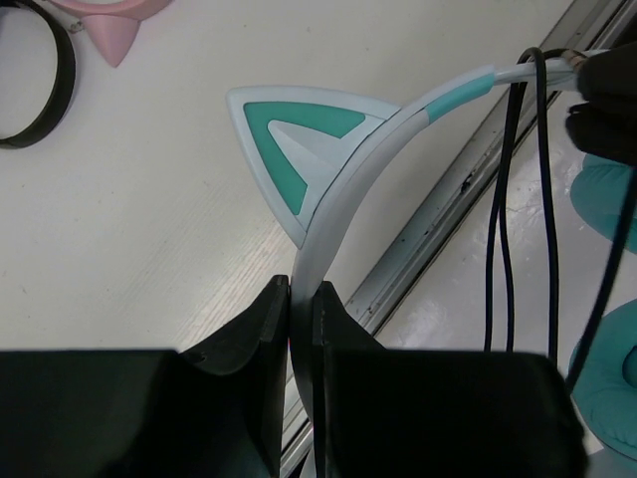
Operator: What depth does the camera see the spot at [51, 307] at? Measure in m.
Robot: I'd say 0.394 m.
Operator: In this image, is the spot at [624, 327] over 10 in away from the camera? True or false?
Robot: False.
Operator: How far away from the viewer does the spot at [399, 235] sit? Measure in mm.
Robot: It's 393 mm away.
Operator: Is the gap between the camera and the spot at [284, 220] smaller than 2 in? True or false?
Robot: False.
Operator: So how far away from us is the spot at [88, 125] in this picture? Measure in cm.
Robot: 39.3 cm, roughly.
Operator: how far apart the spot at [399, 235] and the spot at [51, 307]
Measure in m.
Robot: It comes to 0.361 m.
